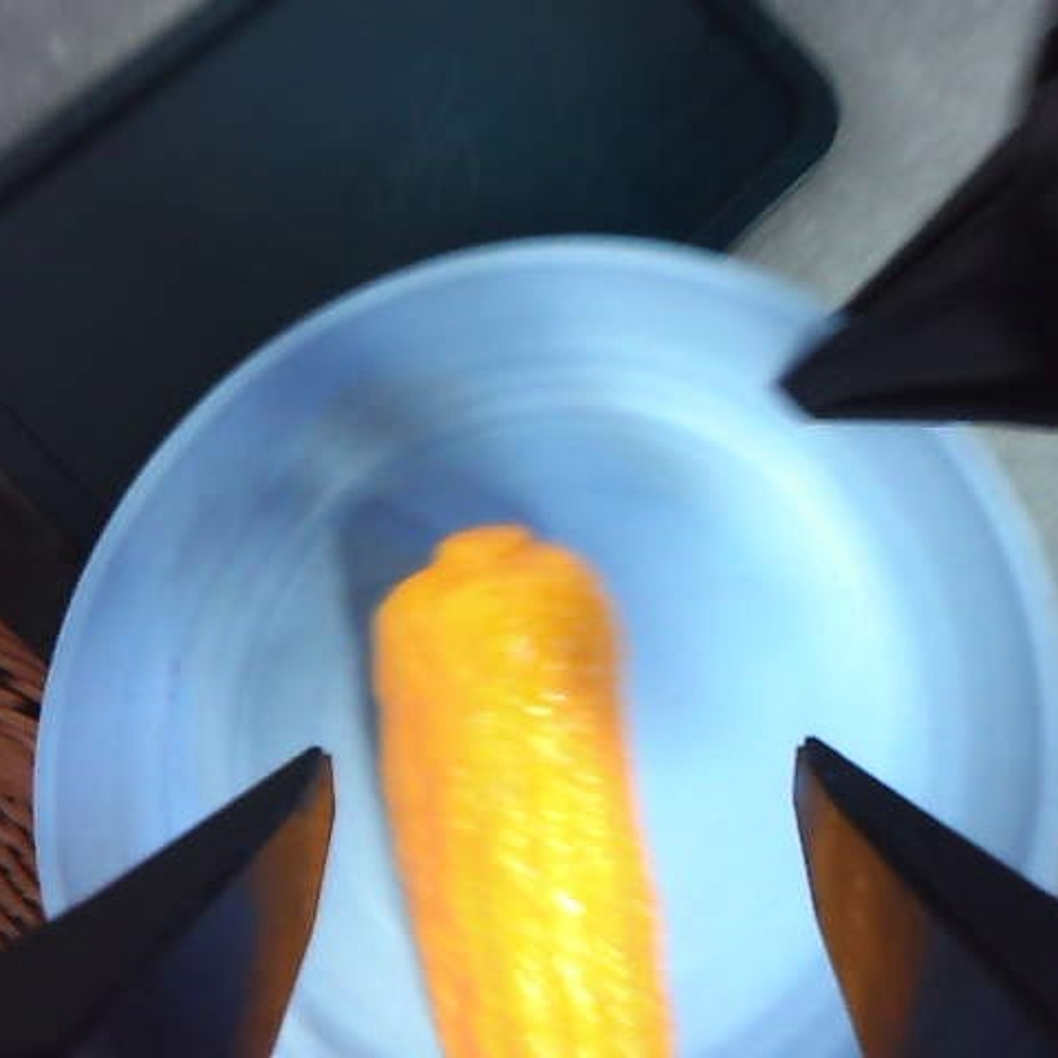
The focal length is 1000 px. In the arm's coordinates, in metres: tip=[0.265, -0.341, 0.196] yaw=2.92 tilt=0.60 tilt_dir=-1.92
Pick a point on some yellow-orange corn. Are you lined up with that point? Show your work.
Yellow-orange corn: at (563, 865)
Spot straight below the gripper: (521, 772)
Gap right in the picture ≈ 0.005 m
Gap up in the picture ≈ -0.019 m
Picture right, in the arm's axes = (cos(yaw), sin(yaw)) = (cos(2.92), sin(2.92)) = (-0.976, 0.220)
Picture up, in the arm's axes = (-sin(yaw), cos(yaw)) = (-0.220, -0.976)
Move = gap right × picture right + gap up × picture up = 0.005 × (-0.976, 0.220) + (-0.019) × (-0.220, -0.976) = (-0.001, 0.020) m
Goal = tip + move = (0.265, -0.341) + (-0.001, 0.020) = (0.264, -0.321) m
Length of the move = √((-0.001)² + 0.020²) = 0.02002 m
Lined up (within 0.02 m)? 0.02002 ≥ 0.02, so no
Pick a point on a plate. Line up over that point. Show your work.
Plate: at (832, 583)
Spot straight below the gripper: (521, 772)
Gap right in the picture ≈ 0.089 m
Gap up in the picture ≈ 0.053 m
Picture right, in the arm's axes = (cos(yaw), sin(yaw)) = (cos(2.92), sin(2.92)) = (-0.976, 0.220)
Picture up, in the arm's axes = (-sin(yaw), cos(yaw)) = (-0.220, -0.976)
Move = gap right × picture right + gap up × picture up = 0.089 × (-0.976, 0.220) + 0.053 × (-0.220, -0.976) = (-0.099, -0.032) m
Goal = tip + move = (0.265, -0.341) + (-0.099, -0.032) = (0.166, -0.373) m
Length of the move = √((-0.099)² + (-0.032)²) = 0.104 m
Lined up before moving (within 0.02 m)? 0.104 ≥ 0.02, so no
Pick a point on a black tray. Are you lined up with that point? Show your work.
Black tray: at (294, 148)
Spot straight below the gripper: (521, 772)
Gap right in the picture ≈ -0.073 m
Gap up in the picture ≈ 0.191 m
Picture right, in the arm's axes = (cos(yaw), sin(yaw)) = (cos(2.92), sin(2.92)) = (-0.976, 0.220)
Picture up, in the arm's axes = (-sin(yaw), cos(yaw)) = (-0.220, -0.976)
Move = gap right × picture right + gap up × picture up = -0.073 × (-0.976, 0.220) + 0.191 × (-0.220, -0.976) = (0.029, -0.202) m
Goal = tip + move = (0.265, -0.341) + (0.029, -0.202) = (0.294, -0.543) m
Length of the move = √(0.029² + (-0.202)²) = 0.204 m
Lined up (within 0.02 m)? 0.204 ≥ 0.02, so no
